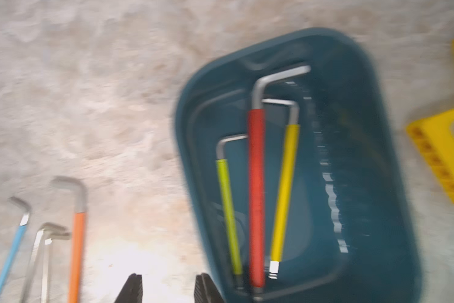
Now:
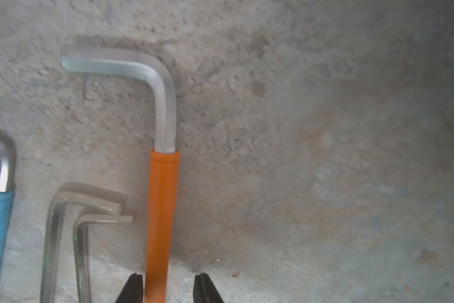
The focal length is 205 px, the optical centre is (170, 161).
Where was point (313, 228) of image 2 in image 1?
[137, 244]
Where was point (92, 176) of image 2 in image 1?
[56, 220]
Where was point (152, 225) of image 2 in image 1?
[74, 239]
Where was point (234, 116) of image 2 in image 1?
[104, 201]
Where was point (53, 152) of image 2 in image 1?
[43, 211]
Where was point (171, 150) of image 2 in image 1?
[82, 212]
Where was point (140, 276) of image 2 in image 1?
on the gripper
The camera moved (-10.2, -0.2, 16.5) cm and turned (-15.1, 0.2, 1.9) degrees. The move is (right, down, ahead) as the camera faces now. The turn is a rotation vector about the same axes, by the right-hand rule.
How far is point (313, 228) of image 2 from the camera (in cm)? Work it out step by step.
Same point in image 1: (137, 244)
Lens distortion: small, but non-square pixels can throw off triangulation
Depth by eye ≈ 9.2 cm
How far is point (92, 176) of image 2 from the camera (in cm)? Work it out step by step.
Same point in image 1: (56, 220)
Lens distortion: small
Corrected for the turn = (56, 220) rotated by (15.1, -0.2, -1.9) degrees = (61, 168)
Parallax in x = 61 - 92 = -31 px
Pixels from centre = 61 - 170 = -109 px
Depth = (focal length * move right - pixels from centre * move ahead) / parallax = (205 * (-10.2) - (-109) * 16.5) / (-31) = (-2091 - (-1798.5)) / (-31) = -292.5 / (-31) = 9.4 cm
